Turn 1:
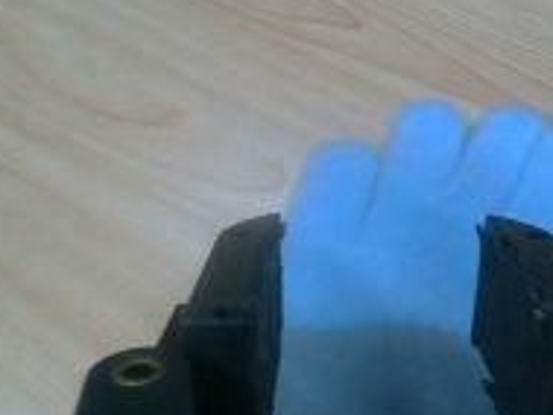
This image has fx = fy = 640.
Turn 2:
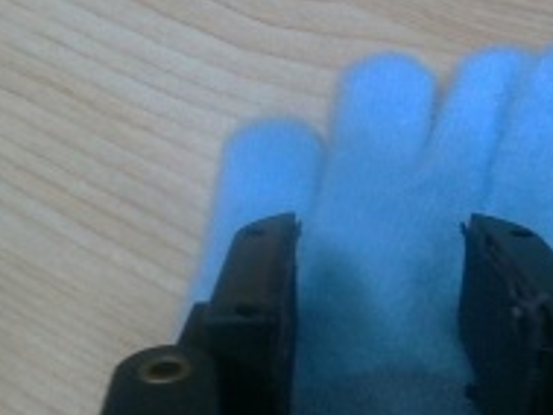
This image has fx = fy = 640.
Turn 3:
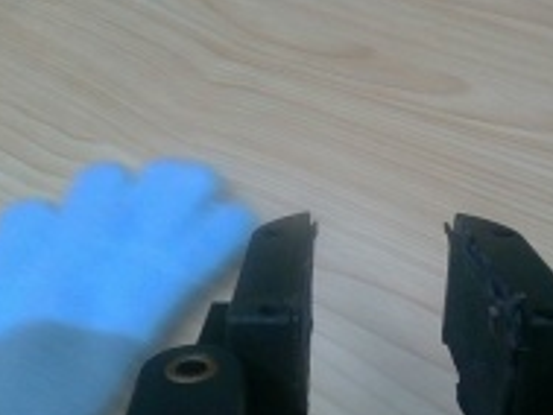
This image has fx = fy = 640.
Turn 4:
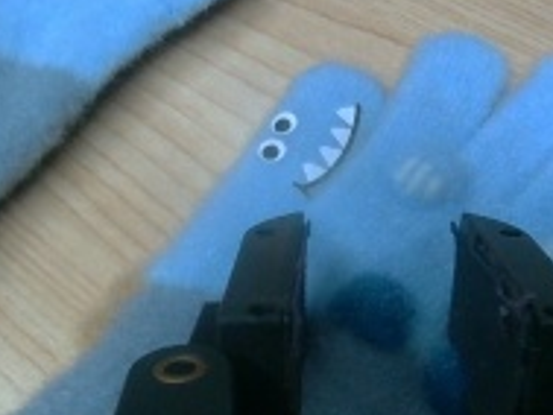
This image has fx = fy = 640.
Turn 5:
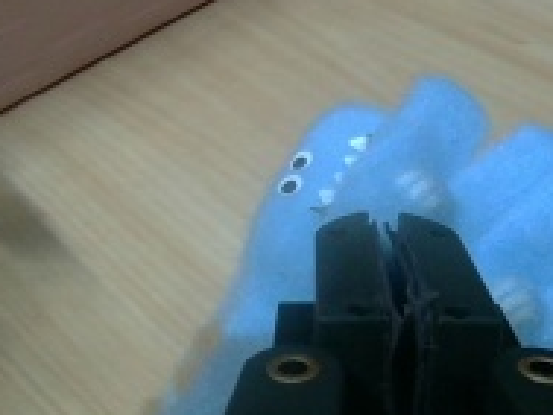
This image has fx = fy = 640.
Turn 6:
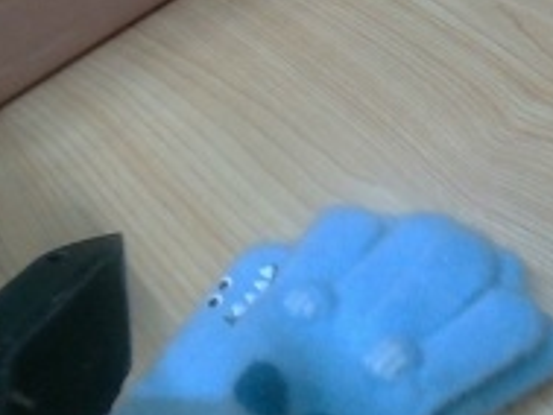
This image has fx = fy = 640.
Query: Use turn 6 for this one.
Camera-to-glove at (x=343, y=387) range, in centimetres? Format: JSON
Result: {"estimate_cm": 15.2}
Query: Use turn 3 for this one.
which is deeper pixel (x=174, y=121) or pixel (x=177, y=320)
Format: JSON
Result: {"estimate": "pixel (x=174, y=121)"}
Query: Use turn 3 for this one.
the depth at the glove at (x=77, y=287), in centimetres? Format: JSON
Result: {"estimate_cm": 19.2}
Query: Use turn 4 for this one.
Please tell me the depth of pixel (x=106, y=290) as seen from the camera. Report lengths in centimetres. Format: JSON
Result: {"estimate_cm": 12.5}
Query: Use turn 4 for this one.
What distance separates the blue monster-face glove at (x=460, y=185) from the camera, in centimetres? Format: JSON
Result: {"estimate_cm": 10.6}
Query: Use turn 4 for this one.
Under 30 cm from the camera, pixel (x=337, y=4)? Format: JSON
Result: {"estimate": true}
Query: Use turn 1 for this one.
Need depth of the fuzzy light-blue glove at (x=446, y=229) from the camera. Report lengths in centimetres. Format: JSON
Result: {"estimate_cm": 15.4}
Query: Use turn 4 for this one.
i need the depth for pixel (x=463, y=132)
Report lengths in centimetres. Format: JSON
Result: {"estimate_cm": 11.0}
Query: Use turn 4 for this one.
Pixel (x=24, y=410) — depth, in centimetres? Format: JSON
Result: {"estimate_cm": 11.5}
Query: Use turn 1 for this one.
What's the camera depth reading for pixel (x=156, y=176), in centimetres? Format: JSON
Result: {"estimate_cm": 18.4}
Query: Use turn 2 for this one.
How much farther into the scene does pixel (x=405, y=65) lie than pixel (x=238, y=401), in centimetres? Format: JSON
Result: {"estimate_cm": 5.4}
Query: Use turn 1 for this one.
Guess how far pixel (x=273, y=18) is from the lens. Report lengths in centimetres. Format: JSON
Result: {"estimate_cm": 21.5}
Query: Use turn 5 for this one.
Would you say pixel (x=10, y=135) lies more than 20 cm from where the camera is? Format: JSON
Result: {"estimate": true}
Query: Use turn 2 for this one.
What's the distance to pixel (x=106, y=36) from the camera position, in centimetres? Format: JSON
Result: {"estimate_cm": 15.7}
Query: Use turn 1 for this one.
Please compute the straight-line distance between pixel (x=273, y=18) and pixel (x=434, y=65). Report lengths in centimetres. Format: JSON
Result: {"estimate_cm": 5.7}
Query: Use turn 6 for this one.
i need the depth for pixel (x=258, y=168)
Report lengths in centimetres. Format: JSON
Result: {"estimate_cm": 23.3}
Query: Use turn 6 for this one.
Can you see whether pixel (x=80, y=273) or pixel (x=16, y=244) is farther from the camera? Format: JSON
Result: {"estimate": "pixel (x=16, y=244)"}
